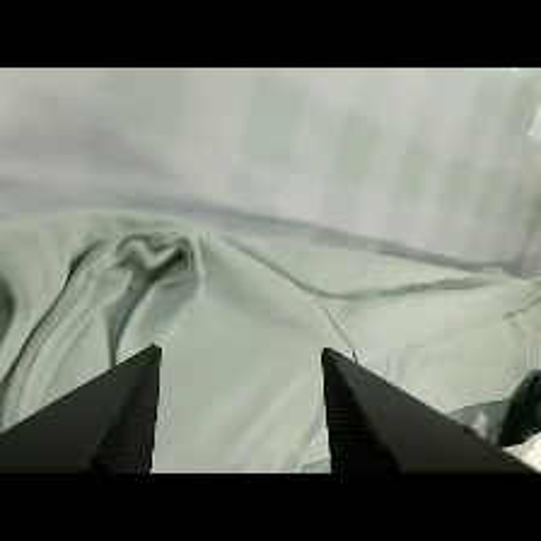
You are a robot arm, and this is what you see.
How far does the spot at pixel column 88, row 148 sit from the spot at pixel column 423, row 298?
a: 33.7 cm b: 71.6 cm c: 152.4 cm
a
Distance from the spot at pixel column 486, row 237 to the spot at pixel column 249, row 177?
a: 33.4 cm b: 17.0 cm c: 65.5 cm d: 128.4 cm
a
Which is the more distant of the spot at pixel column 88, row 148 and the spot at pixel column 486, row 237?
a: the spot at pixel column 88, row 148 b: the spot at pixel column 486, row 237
b
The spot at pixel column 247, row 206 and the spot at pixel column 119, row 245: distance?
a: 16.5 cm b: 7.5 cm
b
